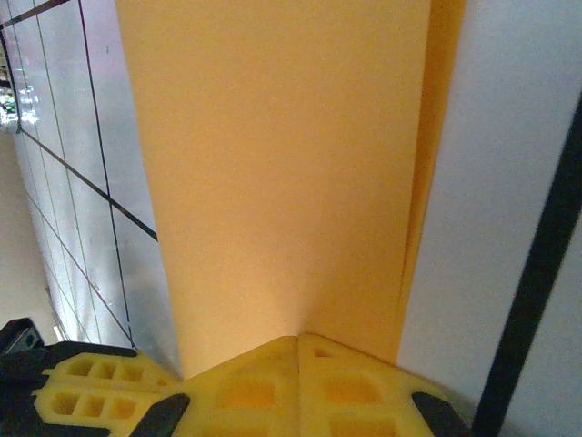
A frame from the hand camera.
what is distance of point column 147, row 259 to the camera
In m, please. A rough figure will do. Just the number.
0.17

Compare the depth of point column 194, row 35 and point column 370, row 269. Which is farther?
point column 194, row 35

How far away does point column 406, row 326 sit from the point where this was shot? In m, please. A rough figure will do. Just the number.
0.07

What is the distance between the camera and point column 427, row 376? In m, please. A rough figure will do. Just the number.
0.07

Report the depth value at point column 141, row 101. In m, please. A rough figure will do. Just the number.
0.13

